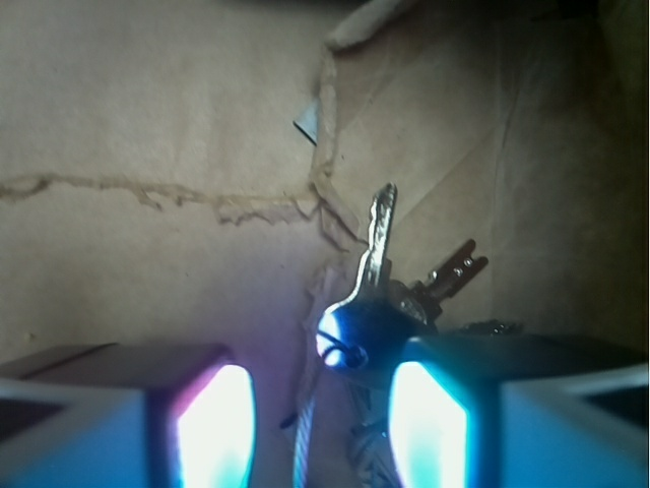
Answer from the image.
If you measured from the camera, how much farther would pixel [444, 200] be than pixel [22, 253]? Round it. about 2 centimeters
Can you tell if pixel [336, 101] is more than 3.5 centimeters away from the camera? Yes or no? yes
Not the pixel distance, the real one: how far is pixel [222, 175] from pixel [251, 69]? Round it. about 3 centimeters
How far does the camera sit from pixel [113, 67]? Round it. about 7 centimeters
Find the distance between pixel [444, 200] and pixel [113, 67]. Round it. about 9 centimeters
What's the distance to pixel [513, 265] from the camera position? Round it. about 10 centimeters
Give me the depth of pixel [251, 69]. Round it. about 8 centimeters
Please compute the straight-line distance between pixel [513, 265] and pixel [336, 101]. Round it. about 7 centimeters
